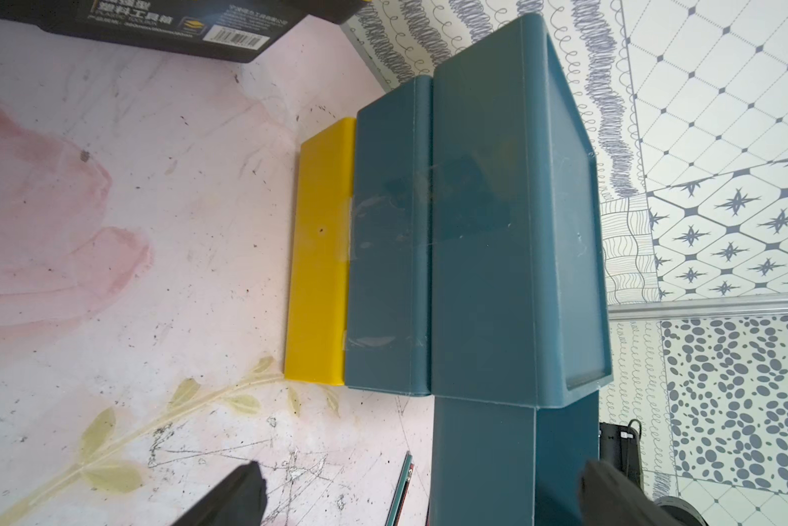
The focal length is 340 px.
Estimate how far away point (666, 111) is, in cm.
42.7
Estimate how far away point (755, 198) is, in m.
0.51
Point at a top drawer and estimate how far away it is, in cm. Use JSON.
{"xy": [484, 493], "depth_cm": 17.2}
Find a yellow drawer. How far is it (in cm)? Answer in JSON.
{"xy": [320, 248], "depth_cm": 27.1}
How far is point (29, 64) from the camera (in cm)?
18.4
